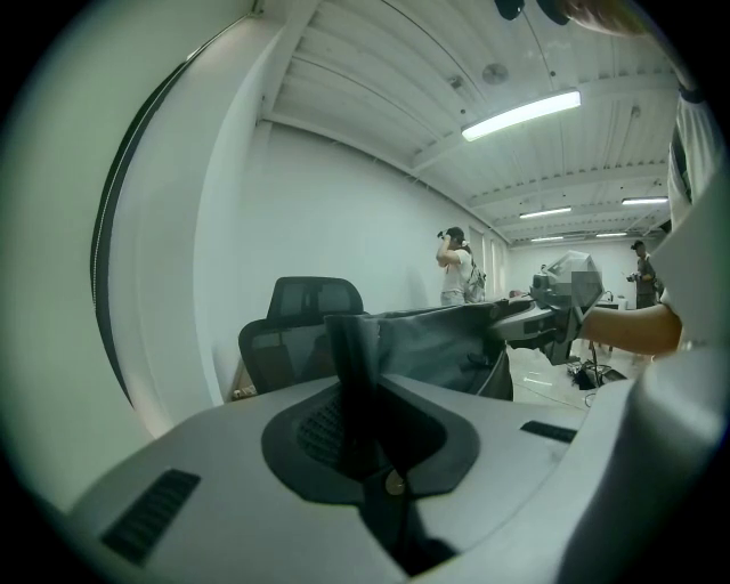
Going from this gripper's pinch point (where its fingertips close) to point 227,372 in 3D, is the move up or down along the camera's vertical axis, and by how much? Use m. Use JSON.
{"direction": "down", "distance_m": 0.334}

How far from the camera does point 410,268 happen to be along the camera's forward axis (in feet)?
7.92

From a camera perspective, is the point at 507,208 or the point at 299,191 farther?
the point at 507,208

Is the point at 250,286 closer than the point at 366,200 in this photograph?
Yes

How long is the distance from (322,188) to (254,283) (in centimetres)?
116.9

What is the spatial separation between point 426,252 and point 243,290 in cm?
248.6

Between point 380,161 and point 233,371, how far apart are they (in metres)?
2.77

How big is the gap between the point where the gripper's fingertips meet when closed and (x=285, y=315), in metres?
0.53

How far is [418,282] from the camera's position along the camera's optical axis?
8.285ft

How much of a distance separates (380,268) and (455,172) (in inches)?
88.09

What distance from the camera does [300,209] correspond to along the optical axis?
1536 mm

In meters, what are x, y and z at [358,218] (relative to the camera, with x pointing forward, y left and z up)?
(1.915, 0.057, 0.840)

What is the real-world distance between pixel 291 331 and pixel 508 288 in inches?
309.20

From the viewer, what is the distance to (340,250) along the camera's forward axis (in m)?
1.80

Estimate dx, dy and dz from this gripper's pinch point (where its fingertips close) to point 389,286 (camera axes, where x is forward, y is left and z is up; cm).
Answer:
(208.7, -32.4, 10.1)

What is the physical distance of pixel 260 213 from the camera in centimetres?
133.0

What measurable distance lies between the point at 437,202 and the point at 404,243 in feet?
4.41

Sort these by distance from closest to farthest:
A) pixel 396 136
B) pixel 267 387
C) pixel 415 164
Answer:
pixel 267 387 < pixel 396 136 < pixel 415 164

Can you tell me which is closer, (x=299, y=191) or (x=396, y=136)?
(x=299, y=191)

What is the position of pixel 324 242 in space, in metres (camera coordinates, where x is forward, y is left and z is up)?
(1.692, 0.397, 0.490)

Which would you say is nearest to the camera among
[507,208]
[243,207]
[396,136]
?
[243,207]

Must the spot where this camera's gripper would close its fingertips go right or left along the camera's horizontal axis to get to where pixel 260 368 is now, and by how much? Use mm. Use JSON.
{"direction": "left", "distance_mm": 345}

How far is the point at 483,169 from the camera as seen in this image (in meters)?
2.19

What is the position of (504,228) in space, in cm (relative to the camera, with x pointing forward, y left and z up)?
(457.3, -463.5, 204.0)

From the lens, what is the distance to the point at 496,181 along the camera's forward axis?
2460 mm

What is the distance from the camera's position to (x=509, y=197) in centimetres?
263.8

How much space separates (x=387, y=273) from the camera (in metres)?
2.17
